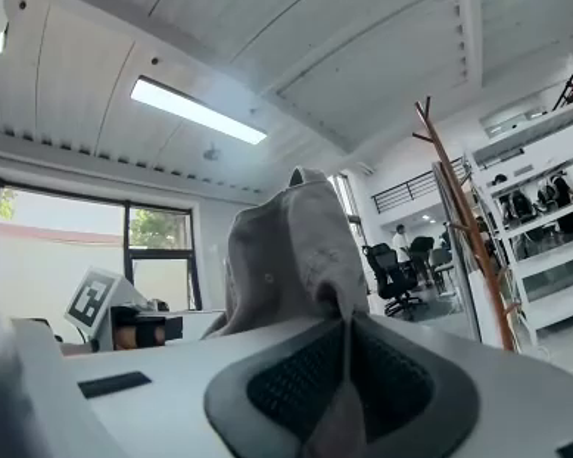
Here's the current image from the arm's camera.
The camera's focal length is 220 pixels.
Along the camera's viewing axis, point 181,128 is 2.3 m out.
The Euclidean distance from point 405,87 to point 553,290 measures 2.9 m.
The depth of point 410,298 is 3.1 m.
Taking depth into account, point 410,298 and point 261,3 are 3.9 m apart.
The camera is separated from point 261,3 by 1.2 m.
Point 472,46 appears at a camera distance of 1.2 m.
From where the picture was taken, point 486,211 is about 1.8 m away.
